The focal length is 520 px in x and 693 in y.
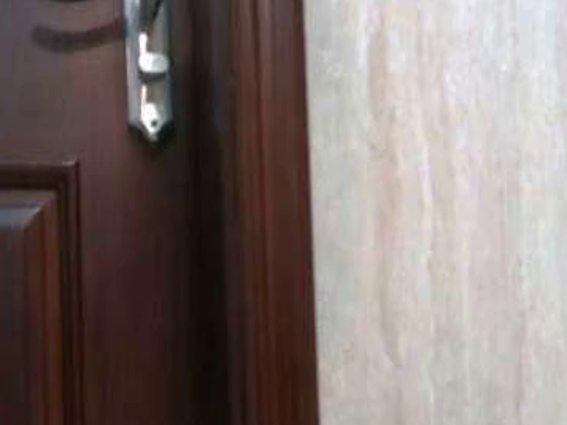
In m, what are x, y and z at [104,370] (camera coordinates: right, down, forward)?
(-0.172, 0.114, 0.489)

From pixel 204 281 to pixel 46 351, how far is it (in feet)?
0.501

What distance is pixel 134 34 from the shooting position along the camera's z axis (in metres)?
0.528

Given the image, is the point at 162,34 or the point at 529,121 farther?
the point at 529,121

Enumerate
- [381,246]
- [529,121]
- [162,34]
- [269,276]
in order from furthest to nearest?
1. [529,121]
2. [162,34]
3. [381,246]
4. [269,276]

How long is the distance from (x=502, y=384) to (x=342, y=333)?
0.632 ft

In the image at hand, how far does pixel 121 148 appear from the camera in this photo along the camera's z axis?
0.518 m

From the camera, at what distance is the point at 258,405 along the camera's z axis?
0.425 metres

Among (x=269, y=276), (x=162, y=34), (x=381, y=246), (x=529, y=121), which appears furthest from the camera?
(x=529, y=121)

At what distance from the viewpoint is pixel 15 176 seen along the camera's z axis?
48.4 cm

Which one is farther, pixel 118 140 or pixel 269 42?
pixel 118 140

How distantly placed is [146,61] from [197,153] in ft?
0.274

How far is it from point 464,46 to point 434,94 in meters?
0.060

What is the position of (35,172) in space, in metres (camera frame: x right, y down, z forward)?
(-0.231, -0.028, 0.490)

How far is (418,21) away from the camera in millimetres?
539

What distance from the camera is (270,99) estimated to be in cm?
45.6

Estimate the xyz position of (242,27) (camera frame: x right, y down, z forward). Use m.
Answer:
(-0.036, -0.120, 0.463)

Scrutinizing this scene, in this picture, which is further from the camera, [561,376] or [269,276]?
[561,376]

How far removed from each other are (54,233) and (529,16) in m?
0.539

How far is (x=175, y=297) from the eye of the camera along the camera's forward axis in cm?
51.8

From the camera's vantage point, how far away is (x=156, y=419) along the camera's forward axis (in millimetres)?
499

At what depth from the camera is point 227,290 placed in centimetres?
44.8

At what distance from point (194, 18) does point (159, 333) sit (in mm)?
242
